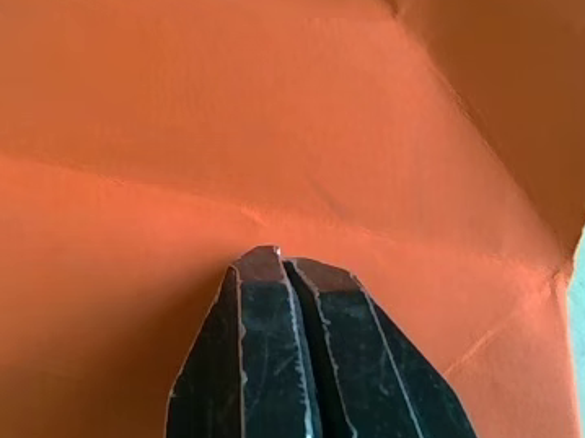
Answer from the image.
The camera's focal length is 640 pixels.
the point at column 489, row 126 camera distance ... 122 millimeters
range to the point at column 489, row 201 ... 116 millimeters
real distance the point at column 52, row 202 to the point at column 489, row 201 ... 76 millimeters
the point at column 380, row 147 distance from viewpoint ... 117 millimeters
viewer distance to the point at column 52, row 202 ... 104 millimeters
